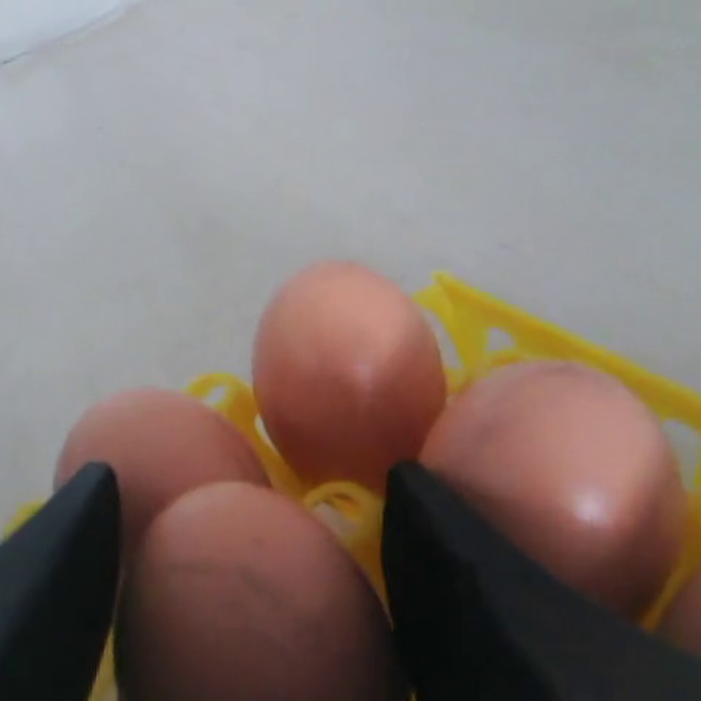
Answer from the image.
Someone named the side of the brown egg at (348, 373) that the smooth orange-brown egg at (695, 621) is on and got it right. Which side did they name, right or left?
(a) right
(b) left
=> a
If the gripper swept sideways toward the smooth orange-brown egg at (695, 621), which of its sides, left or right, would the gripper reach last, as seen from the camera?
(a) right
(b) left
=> a
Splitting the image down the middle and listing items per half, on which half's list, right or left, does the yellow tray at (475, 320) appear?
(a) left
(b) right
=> b
